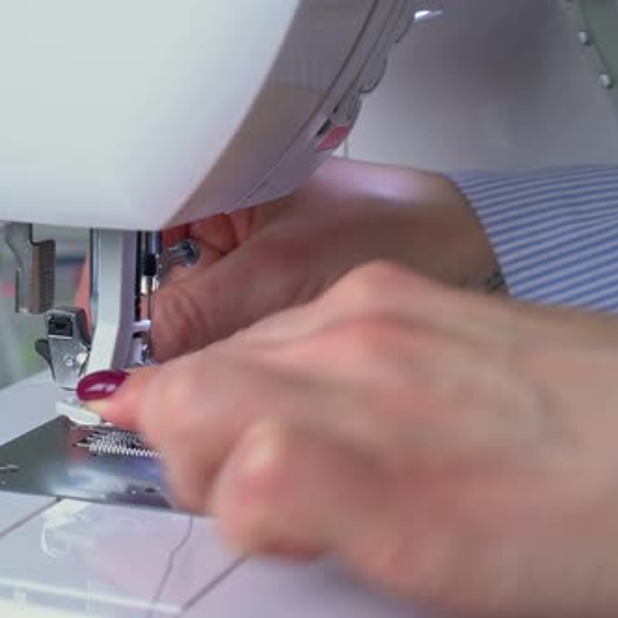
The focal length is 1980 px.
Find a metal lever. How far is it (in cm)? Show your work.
Location: (32, 268)
Edge pixels: (23, 224), (41, 313)
Size in pixels = sqrt((41 - 23)^2 + (313 - 224)^2) = 91 px
Actual size: about 2.3 cm
Distance from the camera = focal length * actual size / size in pixels = 1980 * 2.3 / 91 = 50.0 cm
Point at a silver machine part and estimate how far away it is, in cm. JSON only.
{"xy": [71, 466], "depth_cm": 50.7}
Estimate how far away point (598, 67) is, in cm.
69.7
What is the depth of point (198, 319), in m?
0.555
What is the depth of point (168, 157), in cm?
46.7
